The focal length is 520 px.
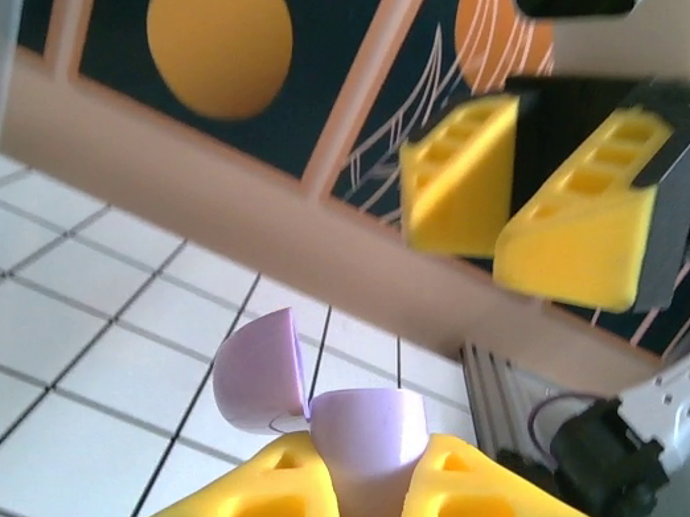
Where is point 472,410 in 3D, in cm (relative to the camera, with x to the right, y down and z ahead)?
(15.6, 18.6, 62.8)

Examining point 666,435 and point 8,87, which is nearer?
point 666,435

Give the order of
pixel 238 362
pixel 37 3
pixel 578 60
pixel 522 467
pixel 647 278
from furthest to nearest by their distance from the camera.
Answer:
pixel 37 3 → pixel 522 467 → pixel 578 60 → pixel 647 278 → pixel 238 362

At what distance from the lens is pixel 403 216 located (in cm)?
15.2

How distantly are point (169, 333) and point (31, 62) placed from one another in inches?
16.57

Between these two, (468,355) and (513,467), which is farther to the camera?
(468,355)

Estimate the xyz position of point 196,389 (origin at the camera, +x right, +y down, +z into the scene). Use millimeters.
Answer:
(-131, 116, 462)

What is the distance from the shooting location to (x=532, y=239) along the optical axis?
0.13 meters

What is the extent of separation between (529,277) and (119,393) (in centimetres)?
38.4

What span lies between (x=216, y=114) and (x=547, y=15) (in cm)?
56.5

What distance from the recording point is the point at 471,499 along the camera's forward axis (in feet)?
0.23

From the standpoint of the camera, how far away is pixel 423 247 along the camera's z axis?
0.15 metres

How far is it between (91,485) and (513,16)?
2.026ft

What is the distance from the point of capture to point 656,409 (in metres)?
0.41

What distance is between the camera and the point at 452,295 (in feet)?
2.45

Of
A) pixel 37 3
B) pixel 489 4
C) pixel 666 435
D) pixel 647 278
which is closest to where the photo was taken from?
pixel 647 278

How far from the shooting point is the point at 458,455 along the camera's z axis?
8.0 centimetres

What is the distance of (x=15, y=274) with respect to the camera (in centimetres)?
48.4

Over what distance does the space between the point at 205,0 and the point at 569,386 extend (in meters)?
0.73

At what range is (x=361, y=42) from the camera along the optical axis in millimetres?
629

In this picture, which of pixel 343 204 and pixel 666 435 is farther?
pixel 343 204

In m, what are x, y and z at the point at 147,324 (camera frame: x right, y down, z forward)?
(-0.189, 0.064, 0.504)

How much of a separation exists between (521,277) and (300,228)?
60.6 cm
